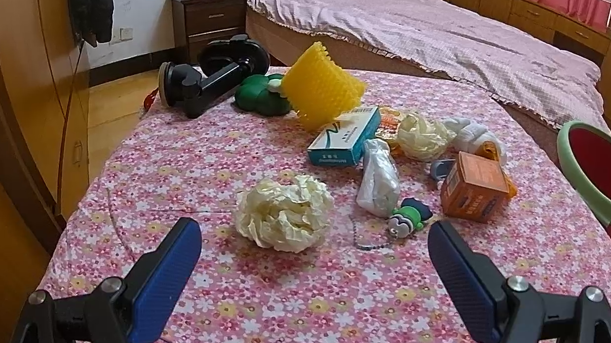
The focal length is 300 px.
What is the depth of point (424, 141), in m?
0.291
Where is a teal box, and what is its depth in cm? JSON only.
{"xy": [343, 136], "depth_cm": 29.9}
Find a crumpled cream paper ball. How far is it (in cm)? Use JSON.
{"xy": [284, 212], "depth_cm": 19.9}
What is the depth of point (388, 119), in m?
0.355
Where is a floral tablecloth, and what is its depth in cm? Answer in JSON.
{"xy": [320, 329], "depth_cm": 16.6}
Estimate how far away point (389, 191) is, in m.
0.242
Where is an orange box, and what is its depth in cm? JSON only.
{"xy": [476, 192], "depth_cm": 23.3}
